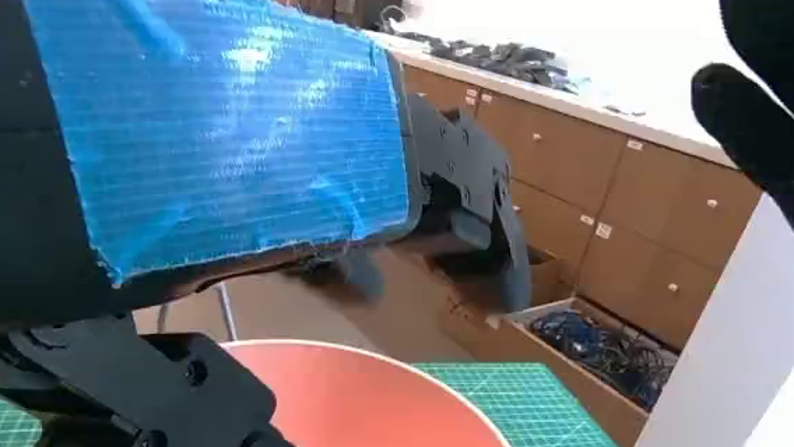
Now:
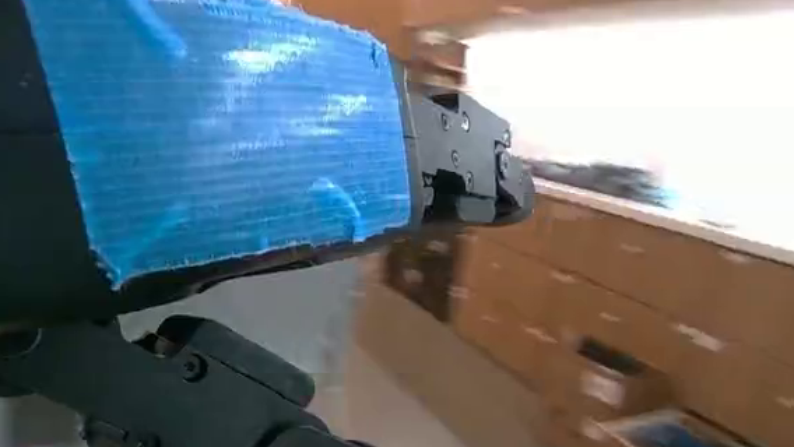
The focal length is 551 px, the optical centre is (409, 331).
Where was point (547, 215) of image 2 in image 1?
[455, 99]
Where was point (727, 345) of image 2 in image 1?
[617, 232]
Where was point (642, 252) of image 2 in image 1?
[546, 139]
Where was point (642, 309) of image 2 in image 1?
[544, 198]
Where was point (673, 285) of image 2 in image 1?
[573, 173]
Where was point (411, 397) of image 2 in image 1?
[317, 291]
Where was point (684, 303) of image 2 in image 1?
[582, 192]
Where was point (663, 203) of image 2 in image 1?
[570, 89]
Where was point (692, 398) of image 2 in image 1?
[586, 285]
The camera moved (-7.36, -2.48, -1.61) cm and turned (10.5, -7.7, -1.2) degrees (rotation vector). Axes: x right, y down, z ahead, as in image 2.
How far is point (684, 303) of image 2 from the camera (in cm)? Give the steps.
In image 1: (582, 192)
Lens distortion: small
Without the rotation = (582, 192) rotated by (-10.5, 7.7, 1.2) degrees = (663, 296)
Disparity in x = 663 - 684 = -21 px
Pixels from centre = 663 - 409 = 254 px
Depth = (focal length * move right - pixels from centre * move ahead) / disparity = (551 * (-7.36) - 254 * (-1.61)) / (-21) = (-4055.36 - (-408.94)) / (-21) = -3646.42 / (-21) = 173.6 cm
